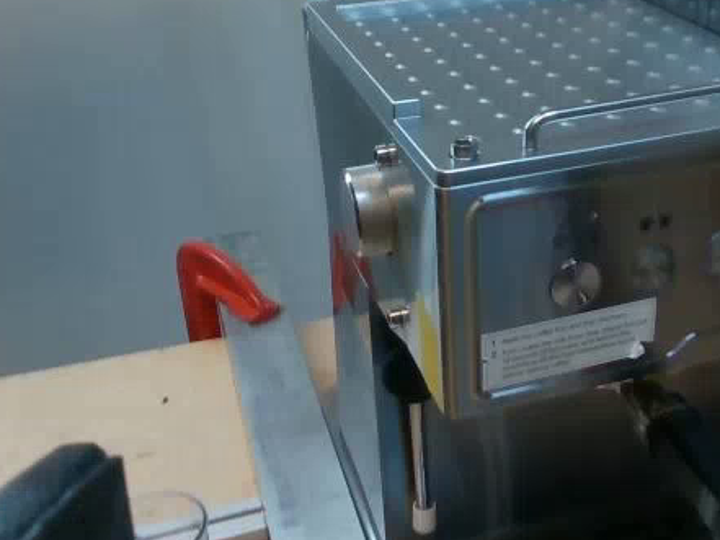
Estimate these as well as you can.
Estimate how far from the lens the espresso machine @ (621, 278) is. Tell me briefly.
Depth: 35.0 cm.
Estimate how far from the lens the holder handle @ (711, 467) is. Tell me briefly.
Depth: 36.6 cm.
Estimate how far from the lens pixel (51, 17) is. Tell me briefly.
Depth: 112.9 cm.
